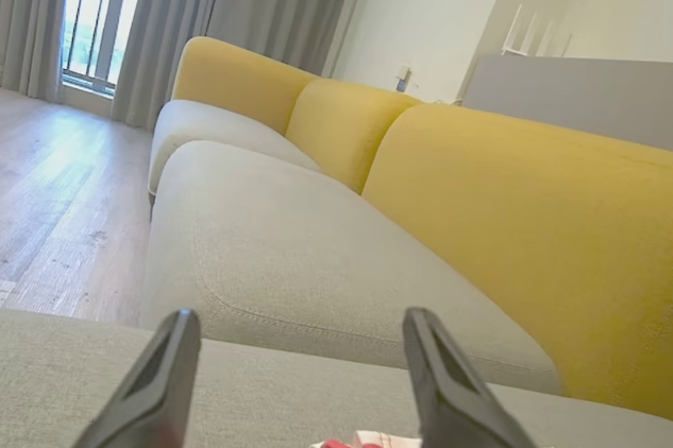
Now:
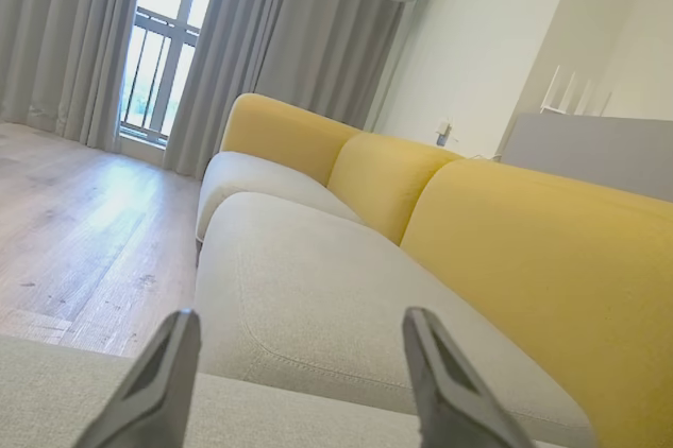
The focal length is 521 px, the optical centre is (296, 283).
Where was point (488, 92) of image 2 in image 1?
[449, 34]
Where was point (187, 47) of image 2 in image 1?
out of view
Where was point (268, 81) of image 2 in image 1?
[220, 23]
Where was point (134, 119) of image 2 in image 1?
[77, 66]
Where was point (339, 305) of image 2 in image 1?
[300, 254]
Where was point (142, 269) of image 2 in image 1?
[93, 225]
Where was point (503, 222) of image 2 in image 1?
[466, 167]
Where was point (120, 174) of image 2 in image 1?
[65, 126]
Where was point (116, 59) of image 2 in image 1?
[54, 1]
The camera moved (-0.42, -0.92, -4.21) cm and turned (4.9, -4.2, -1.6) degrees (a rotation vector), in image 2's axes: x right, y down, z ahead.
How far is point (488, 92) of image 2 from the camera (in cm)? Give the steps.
Same point in image 1: (449, 34)
Lens distortion: small
With the camera's turn undone = (449, 34) rotated by (-4.9, 4.2, 1.6) degrees = (491, 86)
Disparity in y = 86 − 92 = -6 px, too small to triangulate
Depth by eye ≈ 205.7 cm
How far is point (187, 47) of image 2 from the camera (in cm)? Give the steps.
Same point in image 1: out of view, so can't triangulate
Depth by eye ≈ 351.5 cm
